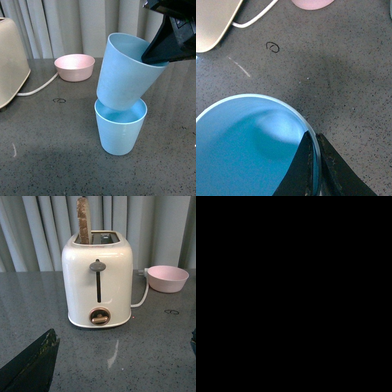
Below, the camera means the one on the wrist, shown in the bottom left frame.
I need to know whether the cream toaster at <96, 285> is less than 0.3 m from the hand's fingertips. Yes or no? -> Yes.
